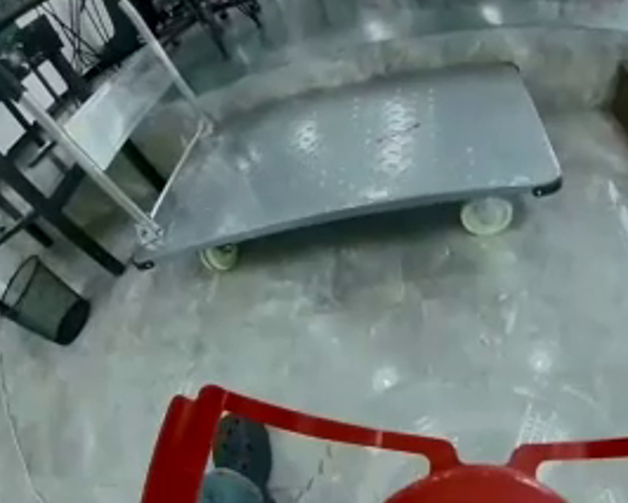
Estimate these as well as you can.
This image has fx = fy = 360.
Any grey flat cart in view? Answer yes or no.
Yes
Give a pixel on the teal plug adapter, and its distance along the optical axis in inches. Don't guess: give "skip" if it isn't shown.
skip
